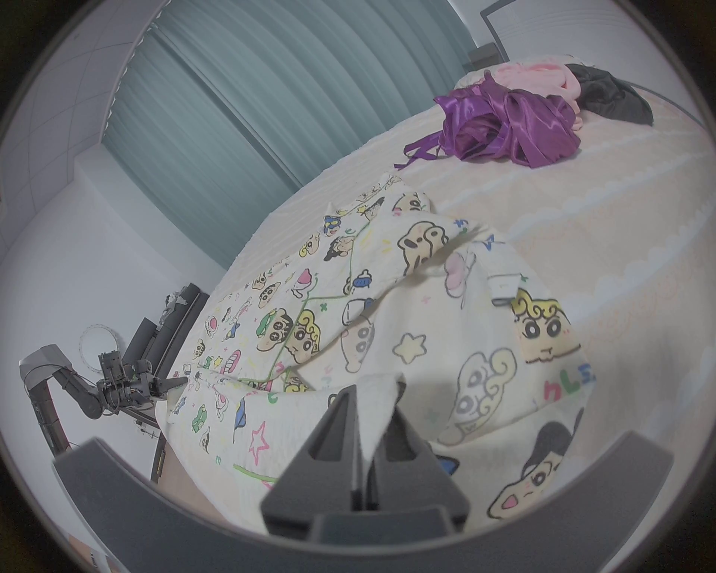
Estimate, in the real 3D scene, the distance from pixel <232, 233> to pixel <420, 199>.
2.24m.
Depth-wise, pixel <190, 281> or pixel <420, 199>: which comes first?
Pixel <420, 199>.
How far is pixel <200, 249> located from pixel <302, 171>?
1.73m.
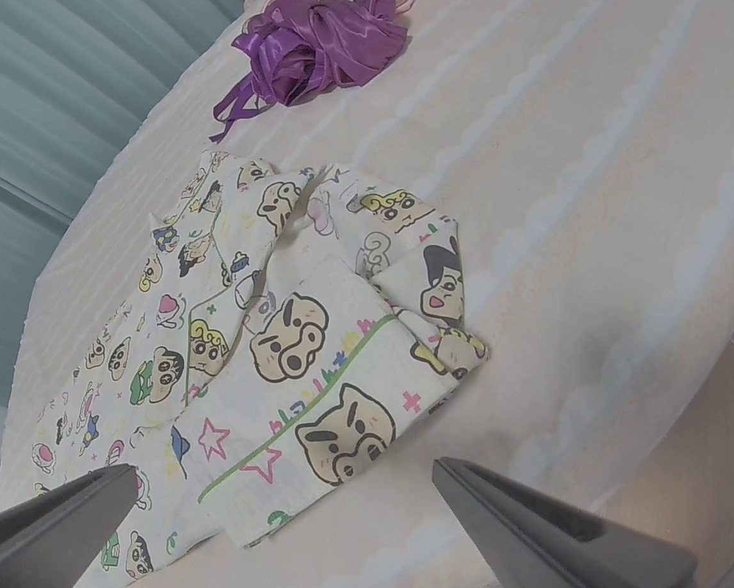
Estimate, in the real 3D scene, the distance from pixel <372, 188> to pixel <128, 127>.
1.54m.
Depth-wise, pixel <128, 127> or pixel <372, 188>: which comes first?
Pixel <372, 188>.
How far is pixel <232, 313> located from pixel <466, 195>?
0.18m.
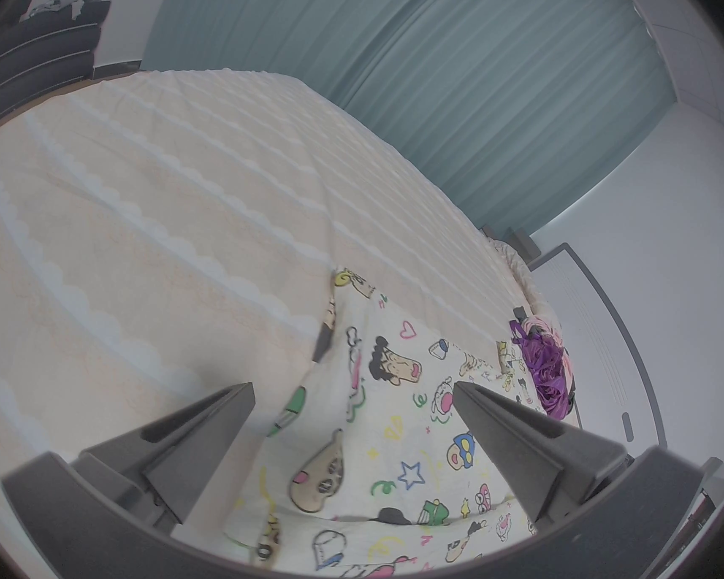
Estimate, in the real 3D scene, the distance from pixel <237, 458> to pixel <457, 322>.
0.34m.
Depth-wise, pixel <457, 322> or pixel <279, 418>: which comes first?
Pixel <279, 418>.
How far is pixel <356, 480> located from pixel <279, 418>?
0.07m.
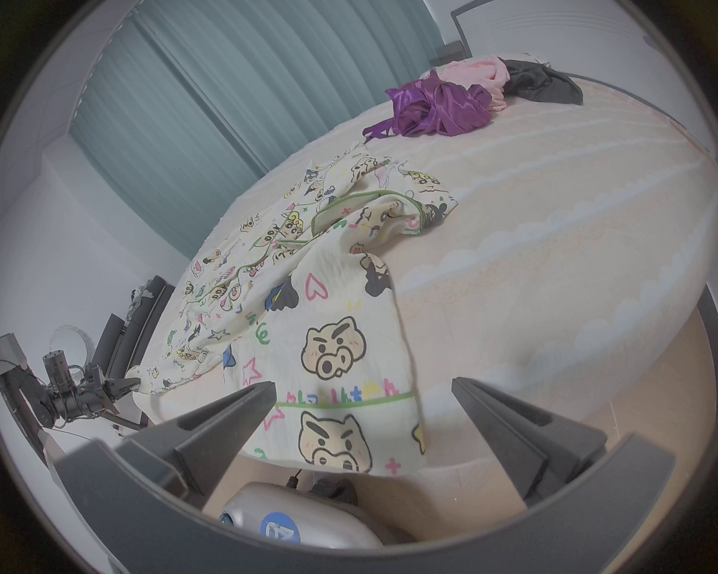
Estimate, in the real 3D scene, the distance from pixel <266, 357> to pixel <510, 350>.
0.17m.
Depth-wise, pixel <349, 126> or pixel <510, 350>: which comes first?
Pixel <510, 350>.
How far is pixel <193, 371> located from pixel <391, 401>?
0.26m.
